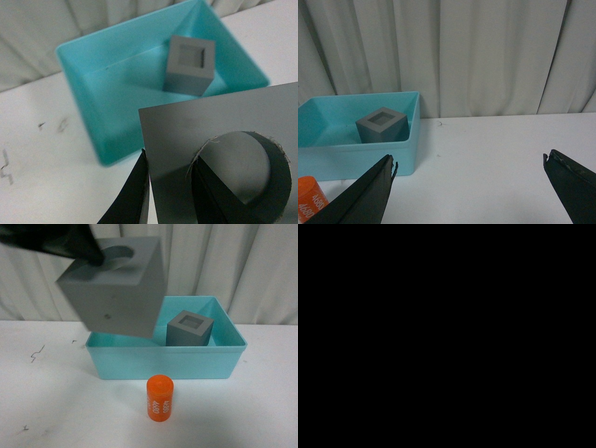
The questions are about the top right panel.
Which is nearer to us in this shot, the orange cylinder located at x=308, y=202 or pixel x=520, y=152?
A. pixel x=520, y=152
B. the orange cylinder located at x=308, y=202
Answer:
B. the orange cylinder located at x=308, y=202
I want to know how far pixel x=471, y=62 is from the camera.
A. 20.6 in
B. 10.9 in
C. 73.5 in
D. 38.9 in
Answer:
A. 20.6 in
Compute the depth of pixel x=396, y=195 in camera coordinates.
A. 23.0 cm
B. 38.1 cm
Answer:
B. 38.1 cm
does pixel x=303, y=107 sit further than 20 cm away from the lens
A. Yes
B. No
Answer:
A. Yes
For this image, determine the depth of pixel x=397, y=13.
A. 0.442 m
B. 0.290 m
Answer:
A. 0.442 m
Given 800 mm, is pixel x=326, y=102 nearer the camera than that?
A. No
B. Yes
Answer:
B. Yes
